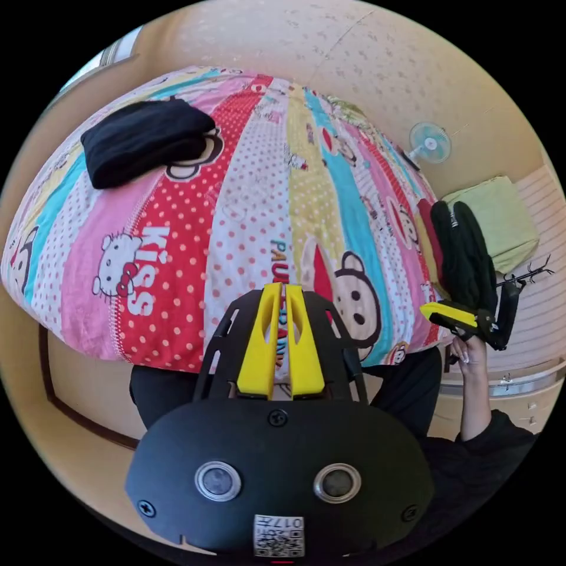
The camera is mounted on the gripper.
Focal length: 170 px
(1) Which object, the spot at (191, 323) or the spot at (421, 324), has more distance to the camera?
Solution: the spot at (421, 324)
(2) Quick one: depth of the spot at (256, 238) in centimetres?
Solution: 20 centimeters
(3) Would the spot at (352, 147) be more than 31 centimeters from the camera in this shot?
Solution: yes
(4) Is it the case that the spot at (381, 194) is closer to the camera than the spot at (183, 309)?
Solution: no
